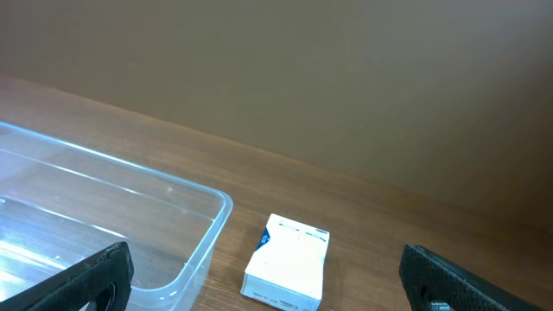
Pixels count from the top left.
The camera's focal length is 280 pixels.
**In three-dimensional space, how far apart are the spot at pixel column 109, row 43 and the spot at pixel column 489, row 253?**
approx 855 mm

**Camera-to-spot at pixel column 63, row 53 range?**
That's 648 mm.

**Distance from camera: which is greater, the spot at pixel column 489, row 253 or the spot at pixel column 115, row 89?**
Looks like the spot at pixel column 115, row 89.

**Camera-to-spot at pixel column 56, row 89 range?**
The depth is 685 mm.

**Compute the depth of the spot at pixel column 327, row 257 in camera coordinates.**
The depth is 373 mm.

**Can you tell me which is farther away, the spot at pixel column 109, row 43 or the spot at pixel column 397, row 250?**
I'd go with the spot at pixel column 109, row 43.

